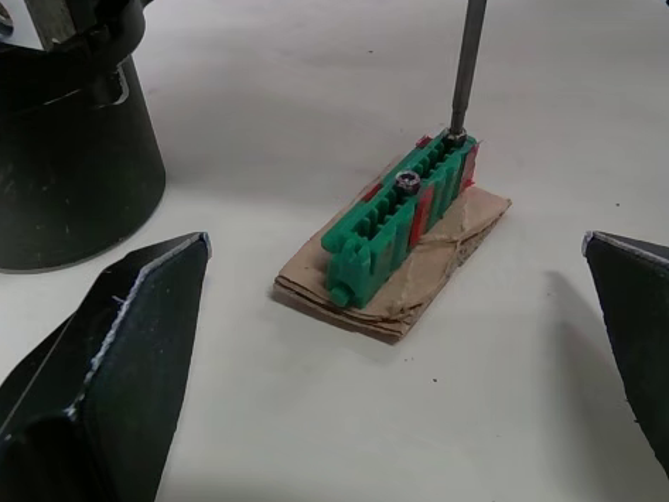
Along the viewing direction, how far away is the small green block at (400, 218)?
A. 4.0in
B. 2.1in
A. 4.0in
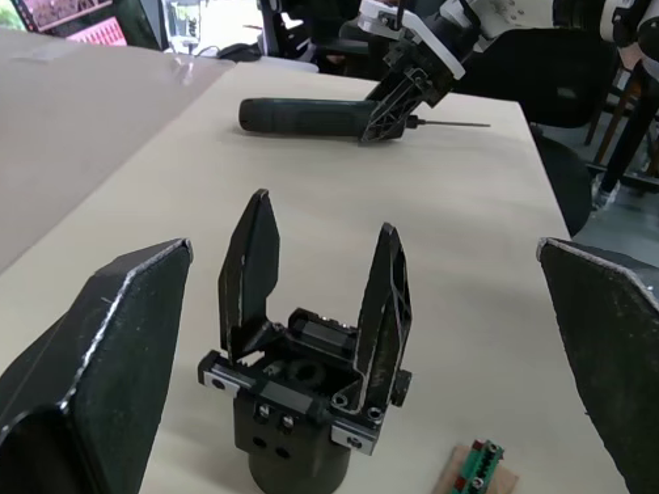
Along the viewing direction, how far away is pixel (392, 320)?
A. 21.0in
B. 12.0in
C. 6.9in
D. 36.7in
C. 6.9in
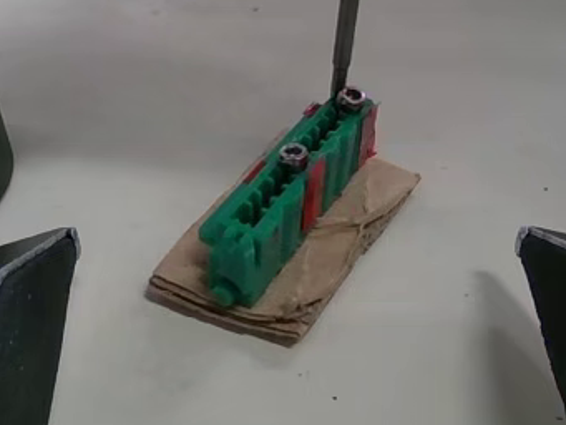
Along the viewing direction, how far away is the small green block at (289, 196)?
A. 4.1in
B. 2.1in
A. 4.1in
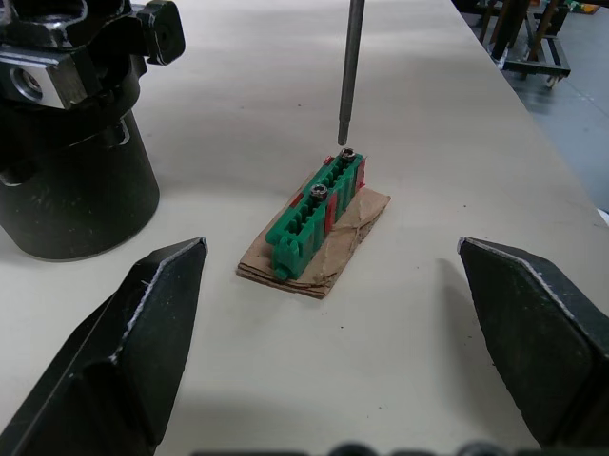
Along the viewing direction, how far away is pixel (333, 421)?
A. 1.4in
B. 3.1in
B. 3.1in
